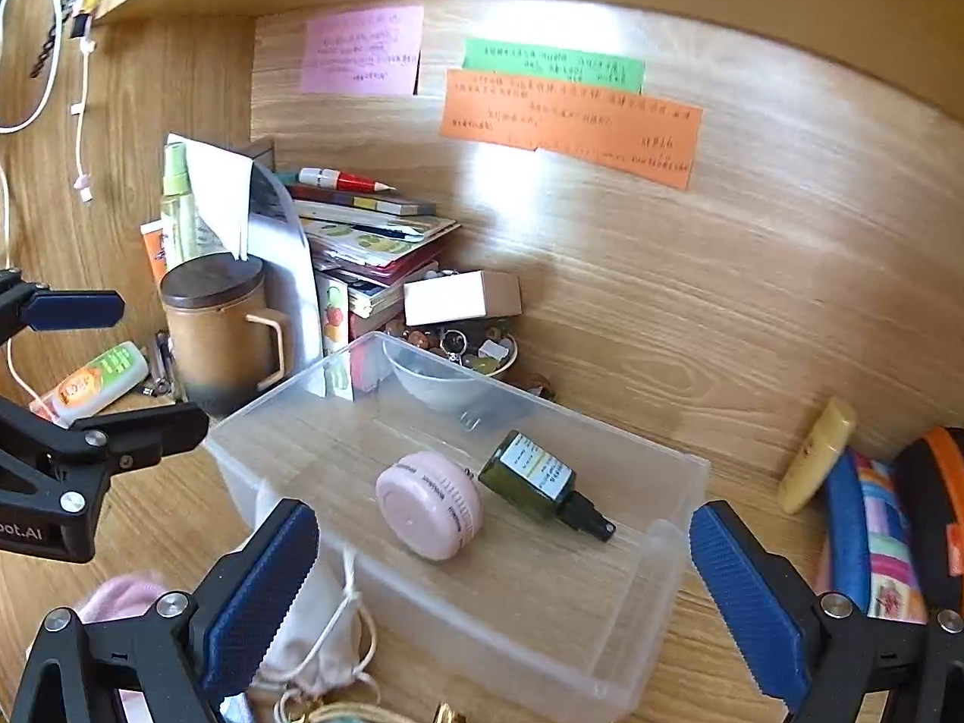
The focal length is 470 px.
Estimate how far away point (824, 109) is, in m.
0.227
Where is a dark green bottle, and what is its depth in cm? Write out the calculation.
Pixel: (536, 482)
Endpoints: (536, 518), (570, 468)
Apparent size = √((570 − 536)² + (518 − 468)²) = 60 px
Actual size ≈ 3.7 cm
Depth = focal length × actual size ÷ apparent size = 470 × 3.7 ÷ 60 = 29.0 cm
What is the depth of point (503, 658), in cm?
16.5
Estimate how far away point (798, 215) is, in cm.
27.5
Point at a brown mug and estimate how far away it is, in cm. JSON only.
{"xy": [228, 341], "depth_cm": 31.1}
